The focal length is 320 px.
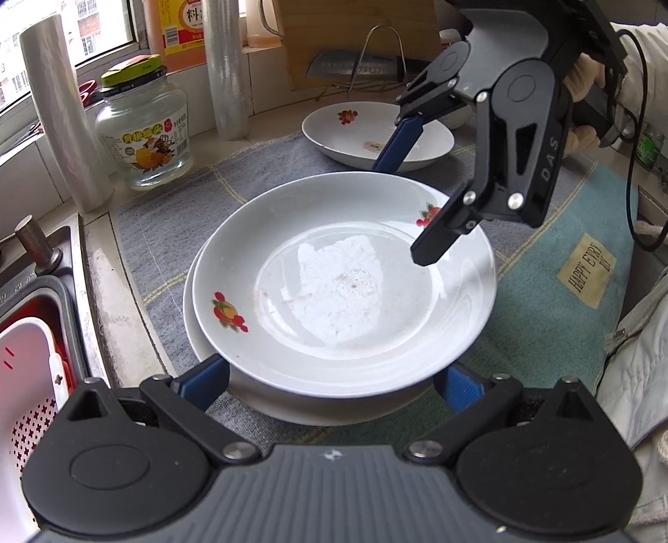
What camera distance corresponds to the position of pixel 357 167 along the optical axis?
32.2 cm

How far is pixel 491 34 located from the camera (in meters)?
0.135

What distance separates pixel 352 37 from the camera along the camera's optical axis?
15.49 inches

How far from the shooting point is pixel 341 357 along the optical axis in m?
0.160

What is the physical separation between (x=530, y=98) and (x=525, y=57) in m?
0.030

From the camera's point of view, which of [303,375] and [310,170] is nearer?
[303,375]

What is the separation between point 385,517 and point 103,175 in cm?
42.4

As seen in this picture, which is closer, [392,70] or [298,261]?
[298,261]

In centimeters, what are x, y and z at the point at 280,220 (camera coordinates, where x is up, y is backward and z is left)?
(3.6, -22.0, 3.7)

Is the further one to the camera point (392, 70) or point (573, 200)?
point (392, 70)

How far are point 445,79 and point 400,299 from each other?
15.0cm

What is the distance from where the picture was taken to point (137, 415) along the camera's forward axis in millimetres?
79

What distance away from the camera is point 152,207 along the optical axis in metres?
0.297

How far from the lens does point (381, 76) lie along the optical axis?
1.479ft

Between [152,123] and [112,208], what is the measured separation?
4.45 inches

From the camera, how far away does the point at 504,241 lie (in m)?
0.272

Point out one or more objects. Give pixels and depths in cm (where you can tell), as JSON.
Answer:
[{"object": "grey mat", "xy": [166, 225], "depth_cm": 27.5}, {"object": "counter", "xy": [102, 302], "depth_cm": 21.8}, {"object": "glass jar", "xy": [144, 132]}, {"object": "teal mat", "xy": [541, 302], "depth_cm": 22.4}]

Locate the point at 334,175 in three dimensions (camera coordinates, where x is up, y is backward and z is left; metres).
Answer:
(0.072, -0.232, 0.000)
